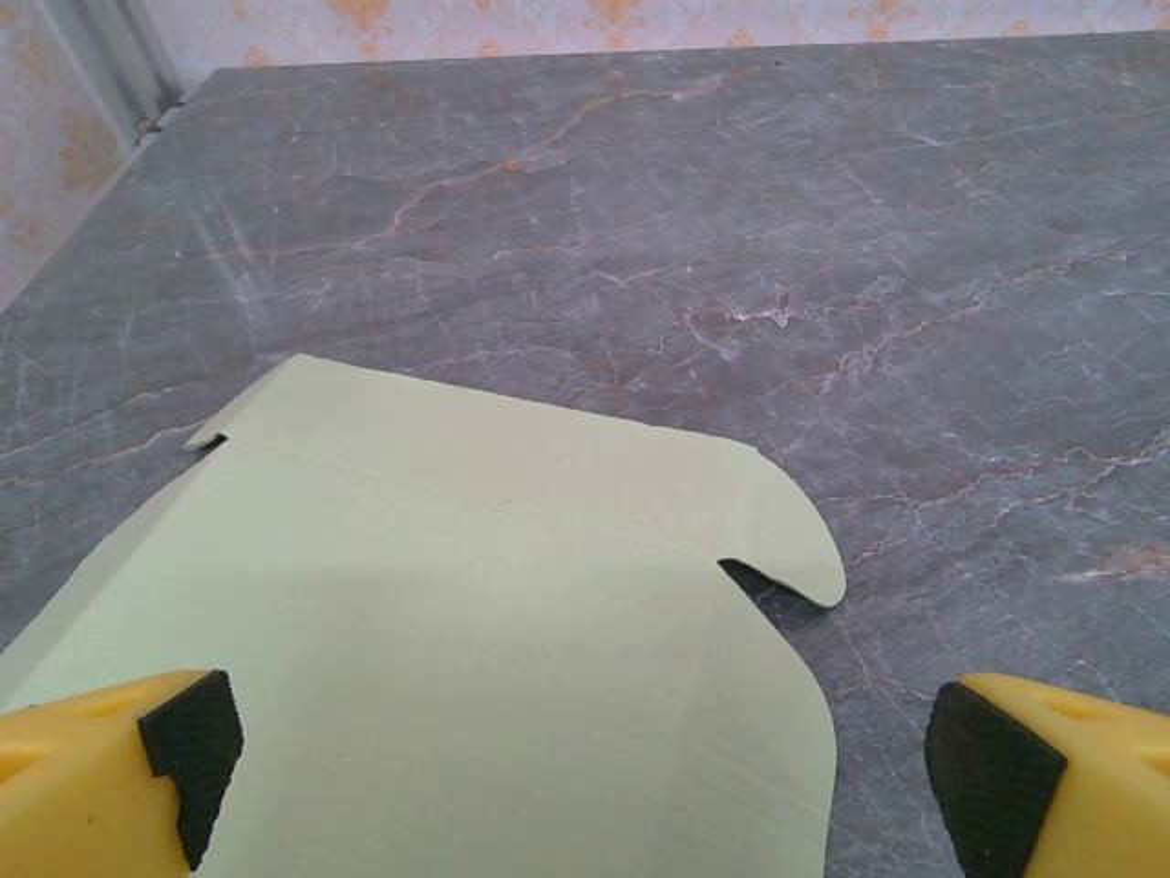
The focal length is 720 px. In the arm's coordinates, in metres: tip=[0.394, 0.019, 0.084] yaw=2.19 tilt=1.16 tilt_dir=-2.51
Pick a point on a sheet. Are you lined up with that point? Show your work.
Sheet: pixel (496, 606)
Spot straight below the gripper: (600, 837)
Offset right in the picture ≈ -0.026 m
Offset up in the picture ≈ 0.054 m
Picture right, in the arm's axes = (cos(yaw), sin(yaw)) = (cos(2.19), sin(2.19)) = (-0.580, 0.814)
Picture up, in the arm's axes = (-sin(yaw), cos(yaw)) = (-0.814, -0.580)
Move = offset right · picture right + offset up · picture up = -0.026 · (-0.580, 0.814) + 0.054 · (-0.814, -0.580) = (-0.029, -0.052) m
Target = tip + move = (0.394, 0.019) + (-0.029, -0.052) = (0.365, -0.033) m
Distance to move = √((-0.029)² + (-0.052)²) = 0.060 m
Lined up (within 0.02 m)? 0.060 ≥ 0.02, so no
